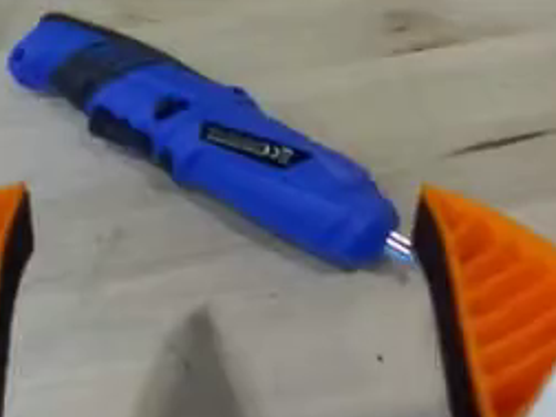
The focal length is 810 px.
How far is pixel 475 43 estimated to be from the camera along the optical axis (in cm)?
47.2

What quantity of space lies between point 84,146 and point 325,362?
171 millimetres

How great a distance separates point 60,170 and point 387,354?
0.655 ft

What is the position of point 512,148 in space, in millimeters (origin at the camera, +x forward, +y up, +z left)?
(470, 34, -132)

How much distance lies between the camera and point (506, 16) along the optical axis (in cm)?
47.7

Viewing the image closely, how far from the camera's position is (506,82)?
0.47 meters

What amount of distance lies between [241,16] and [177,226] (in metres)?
0.12

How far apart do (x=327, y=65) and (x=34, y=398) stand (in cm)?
23.7

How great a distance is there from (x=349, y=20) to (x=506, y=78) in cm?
9.7

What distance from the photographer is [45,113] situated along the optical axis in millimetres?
419

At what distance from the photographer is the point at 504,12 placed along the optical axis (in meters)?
0.48

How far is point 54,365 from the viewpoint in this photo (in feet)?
1.34

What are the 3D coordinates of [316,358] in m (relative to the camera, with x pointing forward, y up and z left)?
(0.436, -0.079, -0.019)

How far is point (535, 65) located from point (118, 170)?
24.8 cm

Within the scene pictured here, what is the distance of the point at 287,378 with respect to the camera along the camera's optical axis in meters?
0.43

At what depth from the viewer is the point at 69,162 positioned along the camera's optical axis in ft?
1.37

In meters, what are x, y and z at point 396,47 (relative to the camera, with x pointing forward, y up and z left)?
(0.462, 0.092, -0.066)

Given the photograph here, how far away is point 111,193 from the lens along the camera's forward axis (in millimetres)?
422
